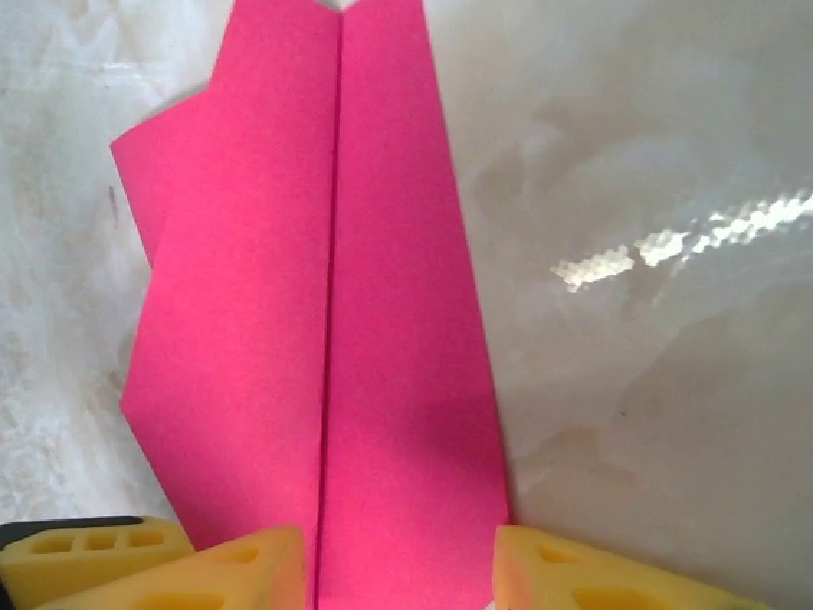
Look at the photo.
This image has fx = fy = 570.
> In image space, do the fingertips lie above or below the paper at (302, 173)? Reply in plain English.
In the photo, the fingertips are below the paper at (302, 173).
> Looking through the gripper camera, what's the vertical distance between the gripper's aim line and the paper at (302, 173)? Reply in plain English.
Nudge it 5.5 cm up.
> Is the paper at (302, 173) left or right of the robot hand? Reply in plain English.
Pretty sure it's left.
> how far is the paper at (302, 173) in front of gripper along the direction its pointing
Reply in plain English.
Around 3.5 cm to go.
